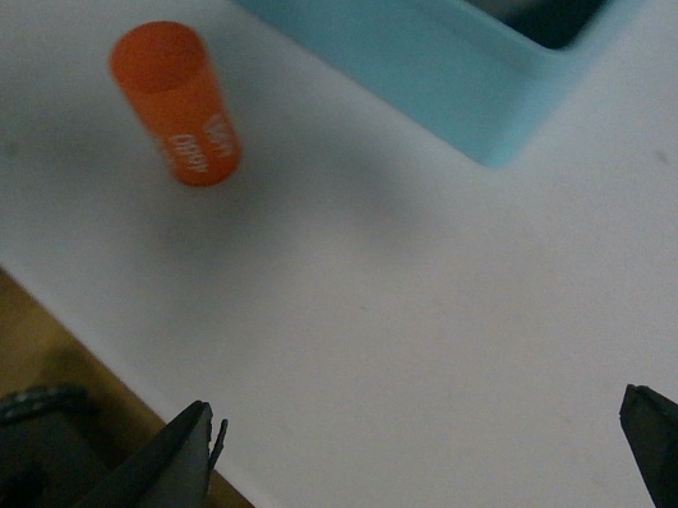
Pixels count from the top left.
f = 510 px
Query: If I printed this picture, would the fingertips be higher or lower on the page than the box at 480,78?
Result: lower
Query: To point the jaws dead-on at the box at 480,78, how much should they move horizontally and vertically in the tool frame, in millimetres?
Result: right 49 mm, then up 38 mm
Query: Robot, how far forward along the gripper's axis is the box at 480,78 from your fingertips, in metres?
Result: 0.178 m
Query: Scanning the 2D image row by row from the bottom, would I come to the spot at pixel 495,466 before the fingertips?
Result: yes
